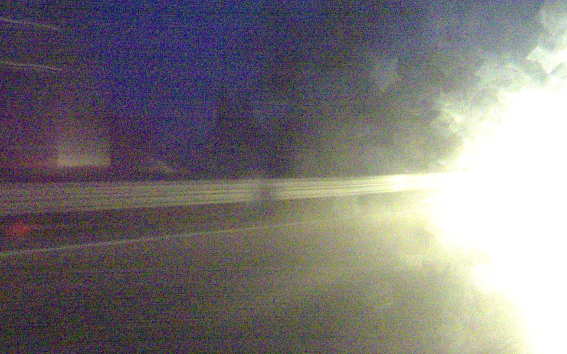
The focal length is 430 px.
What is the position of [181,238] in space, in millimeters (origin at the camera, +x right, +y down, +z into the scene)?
(-2133, 1243, 9171)

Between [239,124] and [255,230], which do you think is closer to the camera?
[255,230]

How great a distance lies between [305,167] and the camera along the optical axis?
33.4 m

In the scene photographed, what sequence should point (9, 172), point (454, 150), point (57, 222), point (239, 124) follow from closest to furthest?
1. point (57, 222)
2. point (9, 172)
3. point (454, 150)
4. point (239, 124)

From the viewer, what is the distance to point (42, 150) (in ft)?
41.0

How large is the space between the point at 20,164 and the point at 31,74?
252 centimetres

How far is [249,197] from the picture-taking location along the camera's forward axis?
14.7 m

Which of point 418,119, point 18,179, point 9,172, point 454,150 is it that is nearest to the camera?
point 18,179

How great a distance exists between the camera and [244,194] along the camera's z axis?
14.5m

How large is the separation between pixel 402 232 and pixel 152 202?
7.05 metres

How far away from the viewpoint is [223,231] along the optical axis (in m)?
10.2

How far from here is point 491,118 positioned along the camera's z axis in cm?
3074

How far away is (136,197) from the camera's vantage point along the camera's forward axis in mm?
12229

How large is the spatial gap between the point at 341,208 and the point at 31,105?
1019 centimetres

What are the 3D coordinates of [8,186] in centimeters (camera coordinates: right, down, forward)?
(-650, 21, 1048)

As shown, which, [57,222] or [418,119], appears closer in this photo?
[57,222]

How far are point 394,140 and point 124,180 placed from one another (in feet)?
73.5

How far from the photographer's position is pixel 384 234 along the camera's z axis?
379 inches

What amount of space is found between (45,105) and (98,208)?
3471 millimetres

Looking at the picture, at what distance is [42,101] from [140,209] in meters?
4.06

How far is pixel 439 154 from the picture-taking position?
2614 cm

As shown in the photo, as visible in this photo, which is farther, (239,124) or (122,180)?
(239,124)

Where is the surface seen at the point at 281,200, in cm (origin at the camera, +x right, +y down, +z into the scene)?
(-4, 82, 1567)
